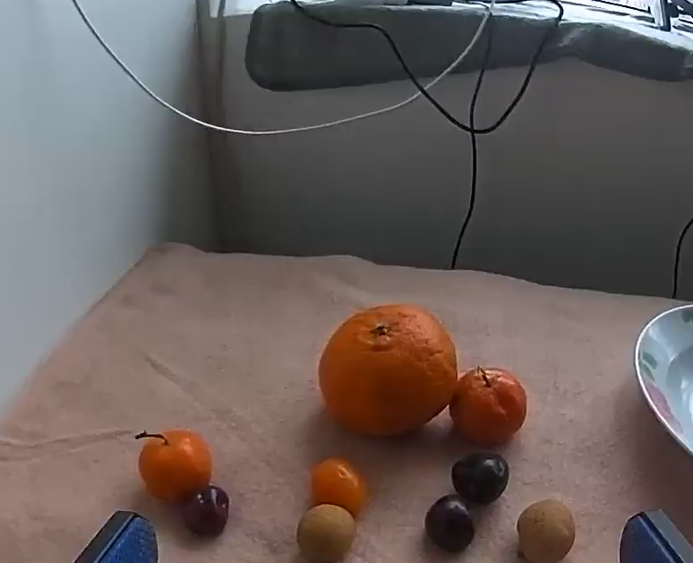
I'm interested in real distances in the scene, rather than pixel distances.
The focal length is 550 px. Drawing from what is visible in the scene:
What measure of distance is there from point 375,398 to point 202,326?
6.28 inches

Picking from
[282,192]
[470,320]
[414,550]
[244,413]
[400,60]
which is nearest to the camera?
[414,550]

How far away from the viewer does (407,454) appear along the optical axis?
274 mm

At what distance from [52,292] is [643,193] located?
1.701 ft

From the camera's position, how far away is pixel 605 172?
483mm

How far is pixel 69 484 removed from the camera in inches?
9.99

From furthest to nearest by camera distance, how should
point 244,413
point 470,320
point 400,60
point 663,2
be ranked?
point 663,2
point 400,60
point 470,320
point 244,413

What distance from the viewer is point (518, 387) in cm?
27.5

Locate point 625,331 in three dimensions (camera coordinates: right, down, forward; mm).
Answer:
(197, 31, 355)

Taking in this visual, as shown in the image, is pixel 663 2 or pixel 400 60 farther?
pixel 663 2

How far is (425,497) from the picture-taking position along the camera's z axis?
0.251 m

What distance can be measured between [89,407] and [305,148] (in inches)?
13.31

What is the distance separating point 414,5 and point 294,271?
0.275m

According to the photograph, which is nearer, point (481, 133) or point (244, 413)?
point (244, 413)

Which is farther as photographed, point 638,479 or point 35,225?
point 35,225

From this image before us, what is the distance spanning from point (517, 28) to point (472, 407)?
0.355m

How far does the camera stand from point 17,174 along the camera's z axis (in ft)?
0.959

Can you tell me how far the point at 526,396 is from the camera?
0.304 metres

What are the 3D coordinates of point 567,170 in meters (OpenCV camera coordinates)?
(0.207, -0.111, 0.491)

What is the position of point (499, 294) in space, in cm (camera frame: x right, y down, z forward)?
(11.2, 0.8, 39.4)

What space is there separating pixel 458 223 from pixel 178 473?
1.259ft

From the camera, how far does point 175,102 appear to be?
48.4 cm

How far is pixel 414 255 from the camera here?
56.8cm
